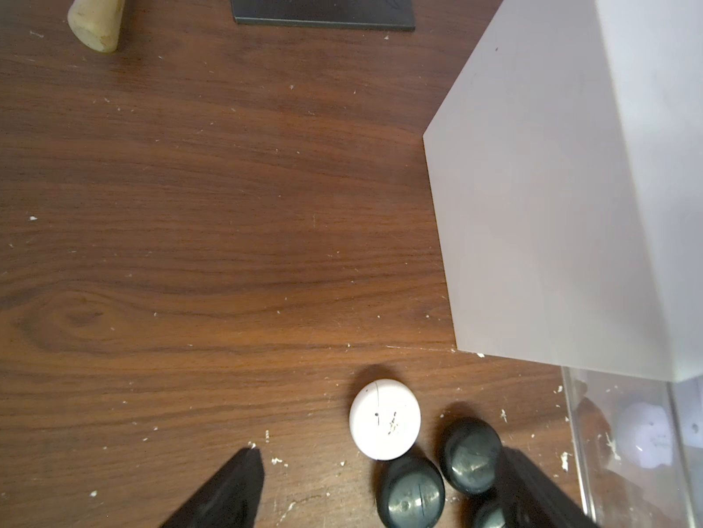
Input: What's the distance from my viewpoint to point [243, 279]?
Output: 8.3 in.
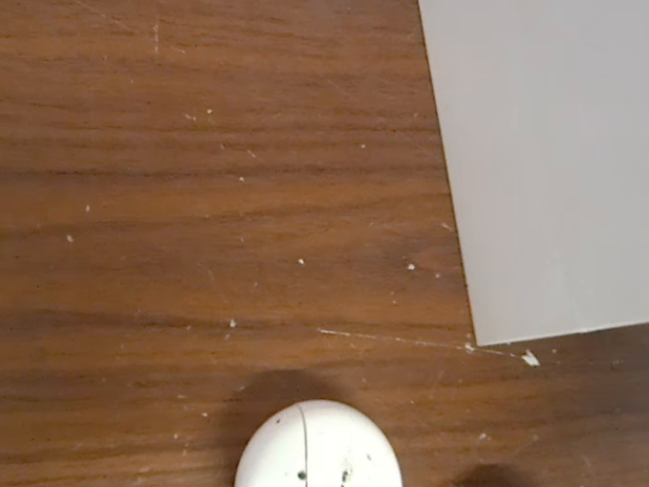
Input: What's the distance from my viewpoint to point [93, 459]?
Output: 7.0 in.
